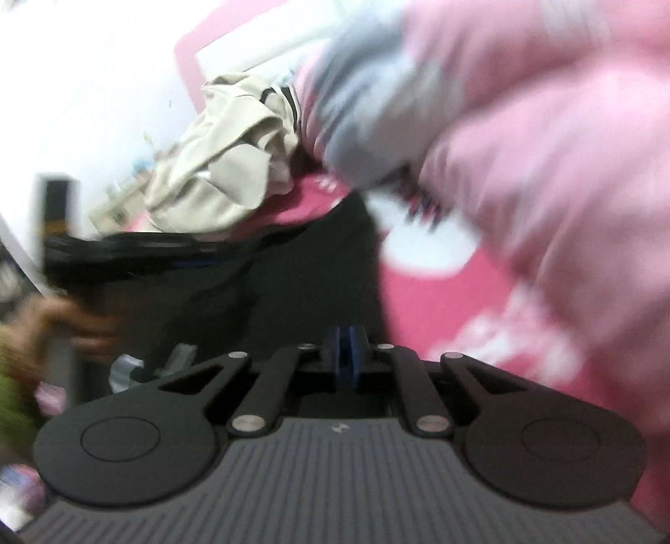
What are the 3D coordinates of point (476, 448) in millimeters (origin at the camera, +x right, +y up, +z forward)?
(25, -33, 46)

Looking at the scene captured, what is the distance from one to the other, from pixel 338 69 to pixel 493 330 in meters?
0.242

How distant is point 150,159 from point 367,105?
1639 mm

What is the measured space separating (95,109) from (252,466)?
6.604 feet

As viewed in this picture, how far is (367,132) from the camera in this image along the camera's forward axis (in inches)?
9.50

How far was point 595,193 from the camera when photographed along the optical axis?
96mm

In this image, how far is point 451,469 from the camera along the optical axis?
4.3 centimetres

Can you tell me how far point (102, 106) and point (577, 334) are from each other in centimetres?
202.1

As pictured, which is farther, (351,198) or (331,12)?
(331,12)

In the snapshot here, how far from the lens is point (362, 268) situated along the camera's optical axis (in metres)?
0.262

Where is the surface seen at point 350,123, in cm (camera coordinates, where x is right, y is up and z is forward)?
(0.9, 12.5, 25.2)

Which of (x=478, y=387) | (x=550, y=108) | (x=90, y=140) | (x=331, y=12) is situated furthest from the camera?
(x=90, y=140)

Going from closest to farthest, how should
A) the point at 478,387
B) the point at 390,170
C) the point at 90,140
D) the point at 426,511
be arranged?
the point at 426,511 < the point at 478,387 < the point at 390,170 < the point at 90,140

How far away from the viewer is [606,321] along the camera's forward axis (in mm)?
103

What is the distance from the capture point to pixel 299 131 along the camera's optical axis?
0.363 m

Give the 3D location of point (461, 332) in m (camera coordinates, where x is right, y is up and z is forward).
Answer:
(0.075, -0.041, 0.183)

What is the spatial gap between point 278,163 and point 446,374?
354mm

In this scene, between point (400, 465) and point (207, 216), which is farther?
point (207, 216)

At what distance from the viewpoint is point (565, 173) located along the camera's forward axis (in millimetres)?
110

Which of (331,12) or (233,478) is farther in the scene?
(331,12)

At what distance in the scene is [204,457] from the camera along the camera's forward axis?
1.72 inches

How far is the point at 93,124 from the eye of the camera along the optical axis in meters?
1.248

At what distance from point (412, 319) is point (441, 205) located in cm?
11.9
